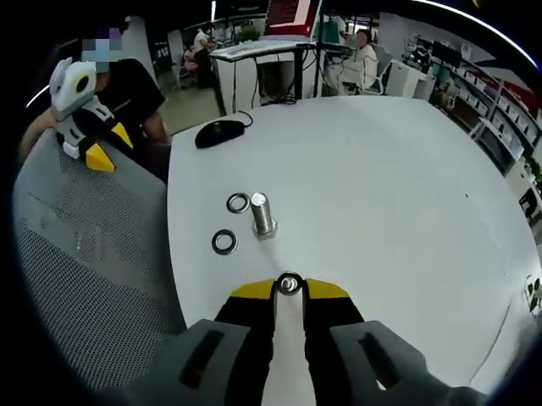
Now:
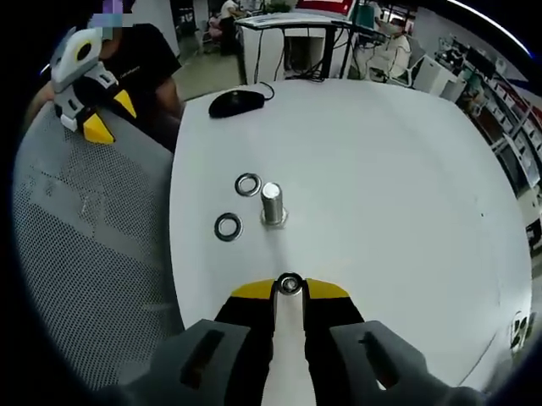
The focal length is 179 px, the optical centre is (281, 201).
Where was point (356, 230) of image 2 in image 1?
[341, 228]
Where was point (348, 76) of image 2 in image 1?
[322, 94]
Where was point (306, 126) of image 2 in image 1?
[284, 145]
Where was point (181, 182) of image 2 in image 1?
[177, 207]
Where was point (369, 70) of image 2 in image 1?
[342, 85]
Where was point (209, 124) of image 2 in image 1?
[197, 154]
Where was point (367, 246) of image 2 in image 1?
[355, 241]
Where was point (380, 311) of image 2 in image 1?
[380, 299]
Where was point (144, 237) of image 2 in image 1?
[146, 259]
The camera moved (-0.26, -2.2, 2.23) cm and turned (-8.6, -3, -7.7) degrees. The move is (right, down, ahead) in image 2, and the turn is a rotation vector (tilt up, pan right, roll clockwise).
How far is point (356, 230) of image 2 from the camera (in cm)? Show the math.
Match in image 1: (341, 228)
Lens distortion: too large to triangulate
Depth ≈ 20.6 cm
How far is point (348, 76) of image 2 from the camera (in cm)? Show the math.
Match in image 1: (322, 94)
Lens distortion: too large to triangulate
Depth ≈ 168.8 cm
